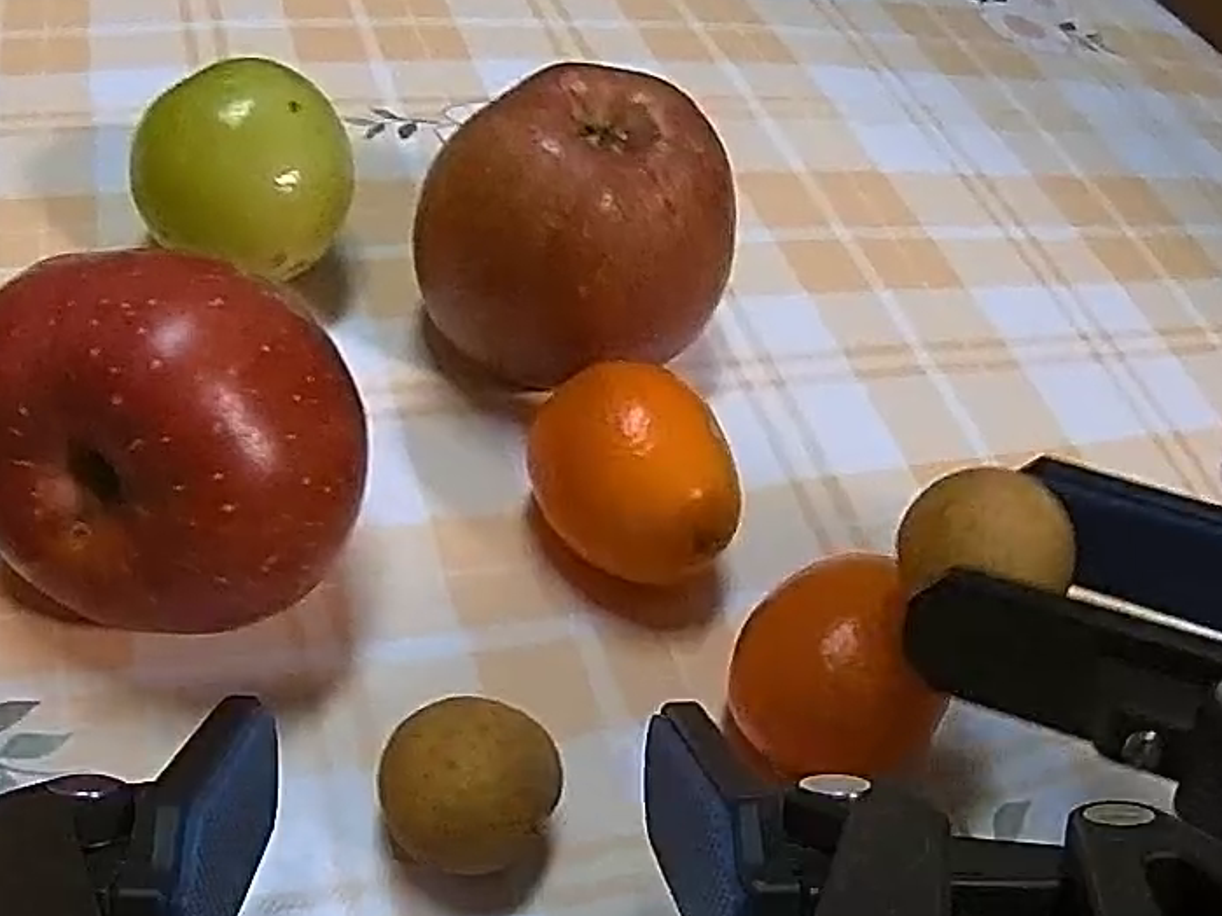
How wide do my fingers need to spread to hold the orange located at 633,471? ~3.4 centimetres.
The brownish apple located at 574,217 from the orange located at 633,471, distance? ~4.9 centimetres.
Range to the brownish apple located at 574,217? ~23.6 centimetres.
